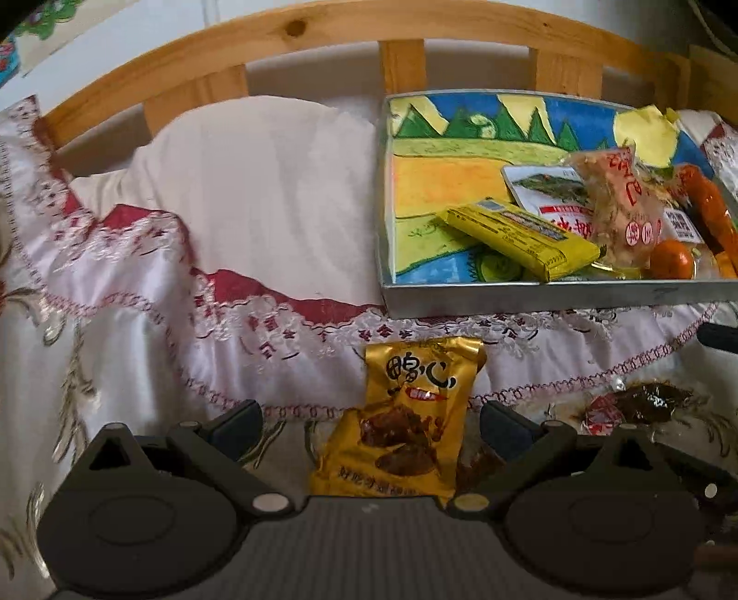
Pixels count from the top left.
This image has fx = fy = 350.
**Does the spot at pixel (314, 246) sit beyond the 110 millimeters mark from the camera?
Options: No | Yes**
Yes

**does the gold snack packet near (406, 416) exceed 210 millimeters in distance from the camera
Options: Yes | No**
No

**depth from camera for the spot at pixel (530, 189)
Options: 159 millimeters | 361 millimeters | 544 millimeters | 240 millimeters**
240 millimeters

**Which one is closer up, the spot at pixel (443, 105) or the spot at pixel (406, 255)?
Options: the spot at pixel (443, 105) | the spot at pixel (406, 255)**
the spot at pixel (406, 255)

